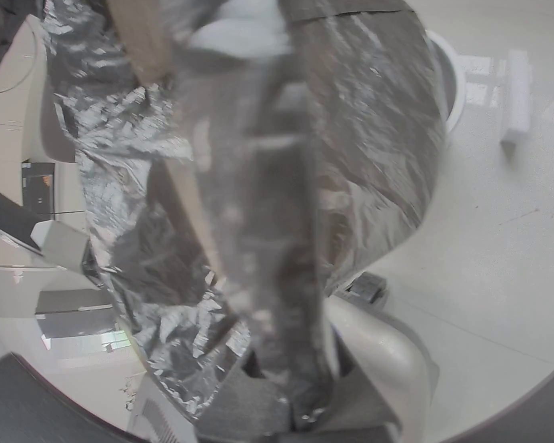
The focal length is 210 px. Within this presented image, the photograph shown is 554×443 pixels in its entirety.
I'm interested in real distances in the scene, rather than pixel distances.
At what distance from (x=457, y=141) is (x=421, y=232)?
222 millimetres

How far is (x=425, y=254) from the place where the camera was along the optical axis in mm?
406

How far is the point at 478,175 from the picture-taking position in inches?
12.12

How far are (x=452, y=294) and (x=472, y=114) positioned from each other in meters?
0.403

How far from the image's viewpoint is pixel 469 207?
0.328m

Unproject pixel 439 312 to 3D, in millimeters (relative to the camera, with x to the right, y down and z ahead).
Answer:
(367, 225, 383)

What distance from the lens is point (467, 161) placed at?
32.1cm

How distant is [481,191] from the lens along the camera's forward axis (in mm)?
307

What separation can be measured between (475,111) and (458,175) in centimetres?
15.1

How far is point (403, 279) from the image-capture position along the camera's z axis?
1.464ft

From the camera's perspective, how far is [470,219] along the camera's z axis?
1.082 feet

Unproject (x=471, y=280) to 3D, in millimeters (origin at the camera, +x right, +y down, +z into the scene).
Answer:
(412, 144, 332)

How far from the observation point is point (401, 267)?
0.449 meters

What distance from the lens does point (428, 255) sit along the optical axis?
401 mm

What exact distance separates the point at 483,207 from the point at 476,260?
0.372 ft

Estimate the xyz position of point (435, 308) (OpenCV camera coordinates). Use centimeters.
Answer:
(36.0, 21.5, 38.9)

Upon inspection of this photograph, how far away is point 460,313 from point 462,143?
0.381 m
